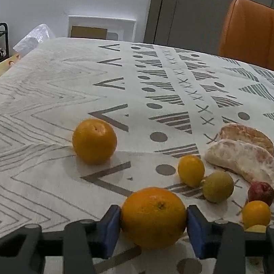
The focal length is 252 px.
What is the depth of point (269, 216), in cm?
18.5
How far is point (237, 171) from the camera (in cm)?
24.0
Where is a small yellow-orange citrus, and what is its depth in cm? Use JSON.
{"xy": [191, 170], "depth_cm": 21.3}
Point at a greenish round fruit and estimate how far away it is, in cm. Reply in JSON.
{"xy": [218, 186], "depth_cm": 20.1}
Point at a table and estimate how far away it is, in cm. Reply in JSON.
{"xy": [22, 115], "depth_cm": 24.8}
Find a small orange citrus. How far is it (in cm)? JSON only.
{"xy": [256, 213], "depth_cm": 18.4}
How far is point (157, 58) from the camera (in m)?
0.451
